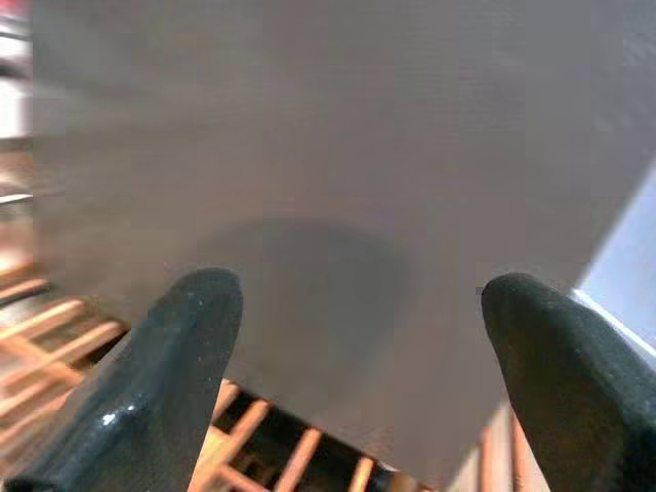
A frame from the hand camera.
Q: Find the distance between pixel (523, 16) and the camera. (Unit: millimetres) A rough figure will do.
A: 182 millimetres
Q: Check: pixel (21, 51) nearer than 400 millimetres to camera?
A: Yep
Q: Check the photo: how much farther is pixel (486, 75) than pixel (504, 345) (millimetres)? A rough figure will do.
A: 105 millimetres
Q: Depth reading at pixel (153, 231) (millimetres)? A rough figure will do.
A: 301 millimetres
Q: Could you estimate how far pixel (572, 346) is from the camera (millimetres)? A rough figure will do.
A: 67 millimetres
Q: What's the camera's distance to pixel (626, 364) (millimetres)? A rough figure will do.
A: 61 millimetres
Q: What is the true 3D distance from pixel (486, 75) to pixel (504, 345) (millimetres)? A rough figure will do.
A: 151 millimetres
